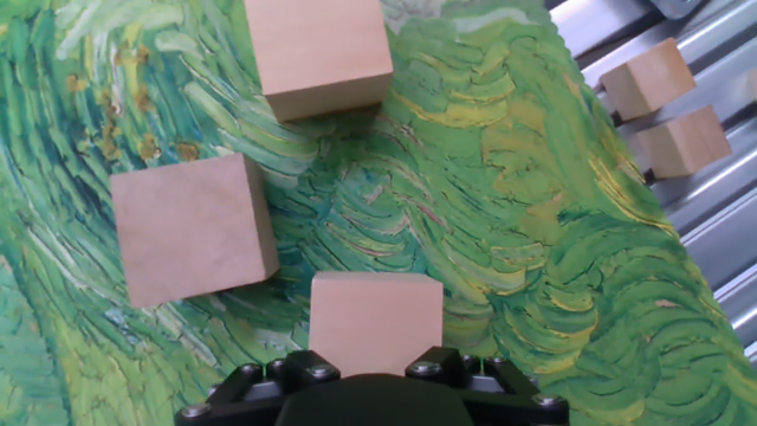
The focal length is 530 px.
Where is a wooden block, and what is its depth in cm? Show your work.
Location: (193, 219)
Endpoints: (182, 163), (206, 292)
Size in the image = √((206 − 182)² + (292 − 163)²) = 131 px
Physical size ≈ 5.7 cm
Distance = focal length × physical size / size in the image = 530 × 5.7 / 131 = 23.1 cm
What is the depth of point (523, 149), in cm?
31.0
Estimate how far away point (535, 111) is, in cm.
31.2
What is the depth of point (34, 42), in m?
0.288
